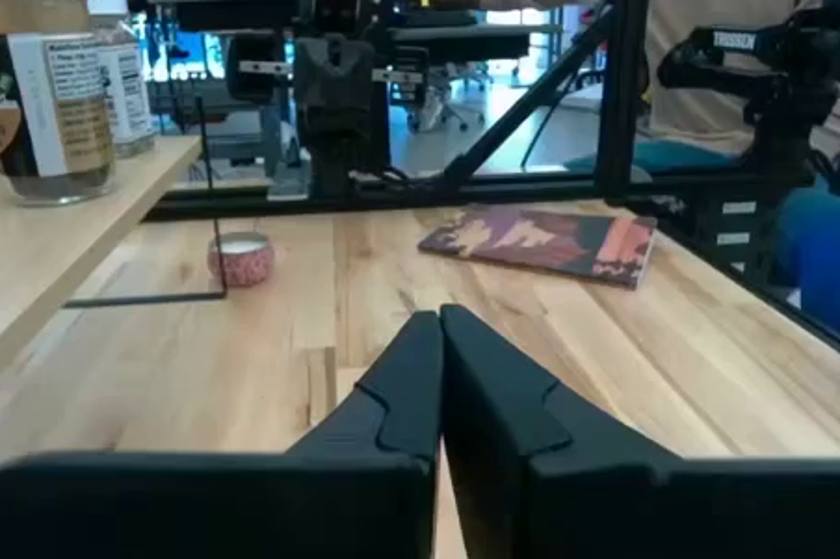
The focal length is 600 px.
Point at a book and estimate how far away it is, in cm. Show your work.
Pixel: (584, 246)
Edges: (455, 219), (647, 254)
Apparent size = √((647 − 455)² + (254 − 219)²) = 195 px
True size ≈ 22.5 cm
Depth = focal length × true size ÷ apparent size = 600 × 22.5 ÷ 195 = 69.2 cm
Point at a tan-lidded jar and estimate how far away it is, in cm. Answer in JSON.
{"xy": [23, 13], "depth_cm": 31.0}
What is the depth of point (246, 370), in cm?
44.0
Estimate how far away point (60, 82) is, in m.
0.32
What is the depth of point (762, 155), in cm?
87.2
